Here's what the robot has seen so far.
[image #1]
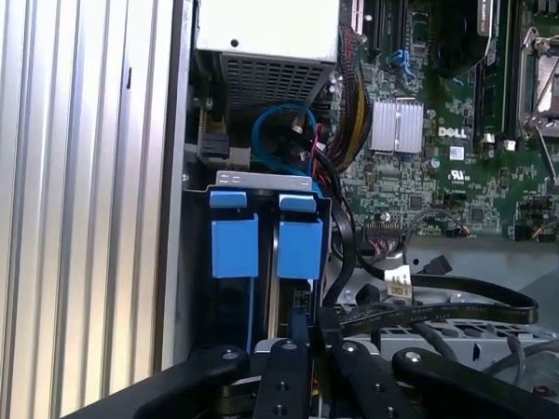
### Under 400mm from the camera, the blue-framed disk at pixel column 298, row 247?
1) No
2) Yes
2) Yes

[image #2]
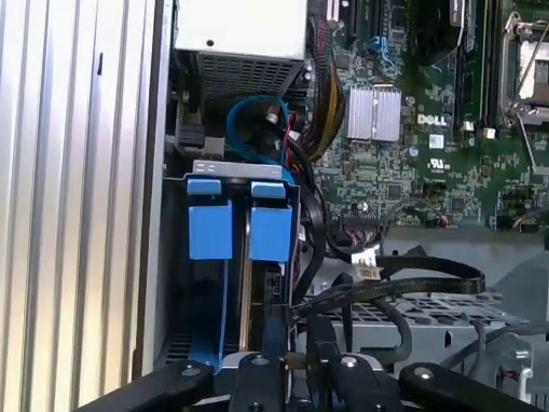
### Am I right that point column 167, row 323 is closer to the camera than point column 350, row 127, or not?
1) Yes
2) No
1) Yes

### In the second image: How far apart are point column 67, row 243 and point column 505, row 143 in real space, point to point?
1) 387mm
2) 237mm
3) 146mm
1) 387mm

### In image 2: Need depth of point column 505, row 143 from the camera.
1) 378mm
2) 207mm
1) 378mm

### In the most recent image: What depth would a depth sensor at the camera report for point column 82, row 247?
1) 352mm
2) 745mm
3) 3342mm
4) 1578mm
1) 352mm

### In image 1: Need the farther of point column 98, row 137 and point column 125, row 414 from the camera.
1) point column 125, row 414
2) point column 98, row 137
2) point column 98, row 137

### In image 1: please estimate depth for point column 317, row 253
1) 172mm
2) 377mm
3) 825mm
1) 172mm

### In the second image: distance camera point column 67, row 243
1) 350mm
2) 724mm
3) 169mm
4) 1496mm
1) 350mm

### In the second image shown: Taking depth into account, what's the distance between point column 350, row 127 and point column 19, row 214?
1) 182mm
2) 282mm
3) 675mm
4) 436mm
2) 282mm

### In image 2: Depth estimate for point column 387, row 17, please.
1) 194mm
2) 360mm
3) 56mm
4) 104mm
2) 360mm

